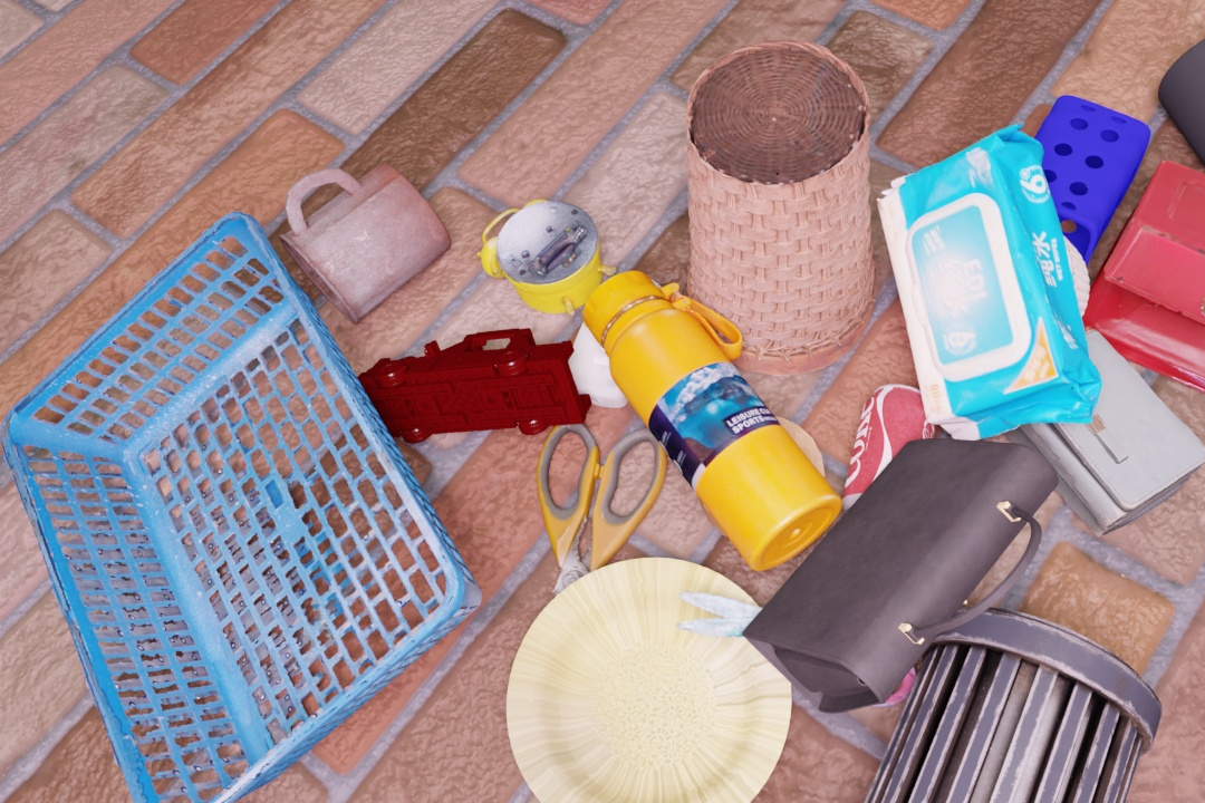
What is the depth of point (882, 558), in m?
0.548
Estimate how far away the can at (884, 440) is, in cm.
73.5
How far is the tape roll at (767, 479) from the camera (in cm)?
74.9
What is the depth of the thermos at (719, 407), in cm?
72.5
